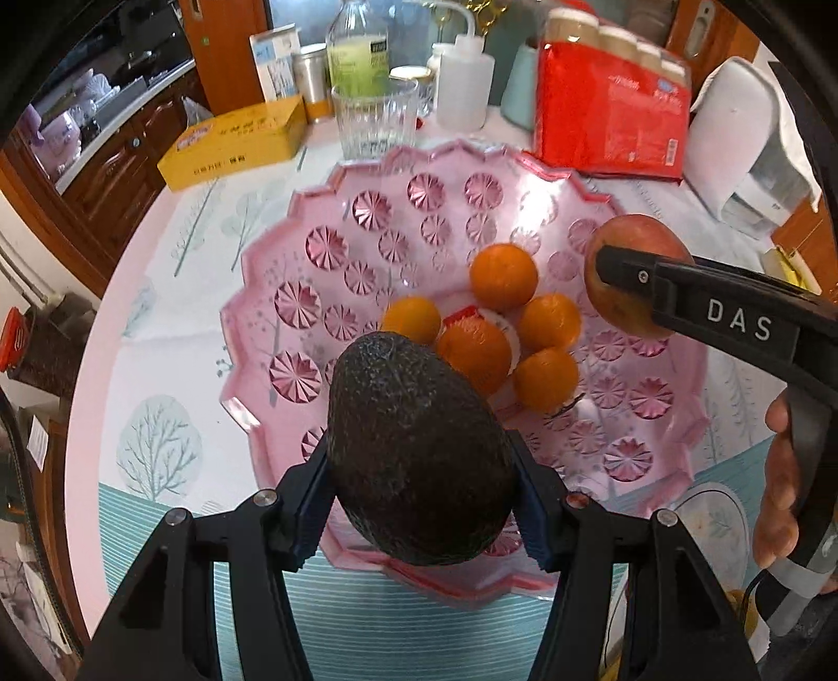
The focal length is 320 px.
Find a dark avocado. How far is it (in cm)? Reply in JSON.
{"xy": [420, 459], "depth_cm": 7.7}
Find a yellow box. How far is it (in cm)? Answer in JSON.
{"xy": [266, 133], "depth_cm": 25.7}
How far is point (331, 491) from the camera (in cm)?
9.4
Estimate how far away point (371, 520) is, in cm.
7.8
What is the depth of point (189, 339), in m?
0.208
